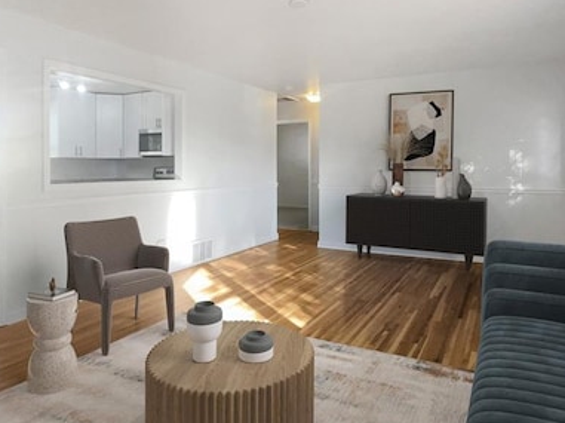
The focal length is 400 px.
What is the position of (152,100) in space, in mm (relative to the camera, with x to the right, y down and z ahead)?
(-1730, -1537, 5481)

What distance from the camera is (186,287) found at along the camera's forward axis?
14.1 feet

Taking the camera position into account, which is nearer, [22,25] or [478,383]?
[478,383]

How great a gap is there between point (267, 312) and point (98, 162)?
4392 millimetres

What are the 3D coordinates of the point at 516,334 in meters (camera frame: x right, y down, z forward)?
(1.06, 0.55, 1.73)

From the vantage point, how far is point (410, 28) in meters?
3.32

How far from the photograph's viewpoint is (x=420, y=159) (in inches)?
206

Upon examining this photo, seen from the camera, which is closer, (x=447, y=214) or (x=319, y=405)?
(x=319, y=405)

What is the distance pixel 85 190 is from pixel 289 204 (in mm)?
4856

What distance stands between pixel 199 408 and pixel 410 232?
12.7ft

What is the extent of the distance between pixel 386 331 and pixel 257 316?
1043 mm

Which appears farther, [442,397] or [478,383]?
[442,397]

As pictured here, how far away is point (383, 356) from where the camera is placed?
8.49 ft

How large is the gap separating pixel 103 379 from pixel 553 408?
7.45ft

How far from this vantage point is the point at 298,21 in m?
3.23

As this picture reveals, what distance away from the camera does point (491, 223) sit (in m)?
4.90

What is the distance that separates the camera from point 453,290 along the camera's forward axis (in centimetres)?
393

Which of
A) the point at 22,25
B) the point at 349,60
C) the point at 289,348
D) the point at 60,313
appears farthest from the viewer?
the point at 349,60

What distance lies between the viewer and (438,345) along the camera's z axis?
8.94ft

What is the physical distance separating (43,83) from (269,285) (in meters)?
2.76

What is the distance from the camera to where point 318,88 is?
240 inches

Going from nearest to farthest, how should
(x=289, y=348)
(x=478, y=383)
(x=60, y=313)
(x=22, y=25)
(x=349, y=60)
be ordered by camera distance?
(x=478, y=383)
(x=289, y=348)
(x=60, y=313)
(x=22, y=25)
(x=349, y=60)

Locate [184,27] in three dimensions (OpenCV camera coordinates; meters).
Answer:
(-0.86, -1.66, 3.52)
